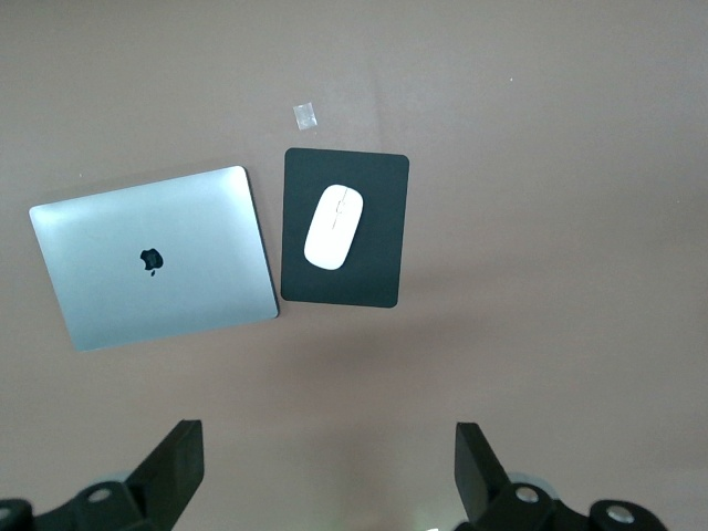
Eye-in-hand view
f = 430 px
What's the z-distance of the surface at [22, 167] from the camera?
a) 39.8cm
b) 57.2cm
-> b
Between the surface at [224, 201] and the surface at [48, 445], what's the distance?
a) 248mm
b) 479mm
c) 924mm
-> b
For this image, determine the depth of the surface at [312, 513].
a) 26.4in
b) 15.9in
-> a
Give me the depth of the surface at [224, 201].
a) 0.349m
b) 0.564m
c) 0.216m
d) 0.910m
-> b
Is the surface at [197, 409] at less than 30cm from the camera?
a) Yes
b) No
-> b
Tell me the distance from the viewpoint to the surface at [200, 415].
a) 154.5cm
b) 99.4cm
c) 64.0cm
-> c
